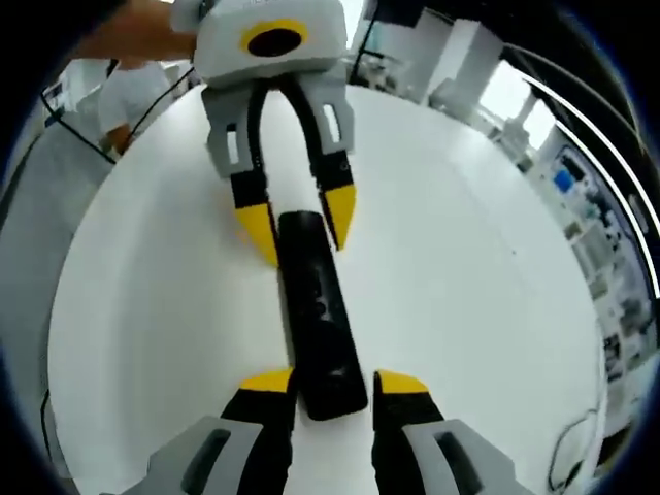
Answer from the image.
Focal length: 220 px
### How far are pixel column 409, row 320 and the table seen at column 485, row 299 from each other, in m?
The actual distance between pixel column 409, row 320 and the table seen at column 485, row 299 is close to 0.10 m.

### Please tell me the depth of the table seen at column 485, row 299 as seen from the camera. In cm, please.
The table seen at column 485, row 299 is at a depth of 18 cm.

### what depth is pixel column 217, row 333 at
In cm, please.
From where the picture was taken, pixel column 217, row 333 is about 12 cm away.

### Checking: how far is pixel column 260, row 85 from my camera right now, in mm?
Pixel column 260, row 85 sits 95 mm from the camera.

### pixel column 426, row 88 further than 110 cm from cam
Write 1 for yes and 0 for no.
1

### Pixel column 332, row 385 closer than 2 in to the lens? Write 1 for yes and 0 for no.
0

